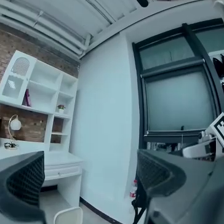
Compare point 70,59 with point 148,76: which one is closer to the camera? point 148,76
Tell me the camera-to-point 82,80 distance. 165.0 centimetres
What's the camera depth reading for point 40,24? 80.4 centimetres
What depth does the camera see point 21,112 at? 90.4 centimetres
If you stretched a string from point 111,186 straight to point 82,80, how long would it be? 171.4 centimetres
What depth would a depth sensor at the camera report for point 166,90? 112.7 centimetres
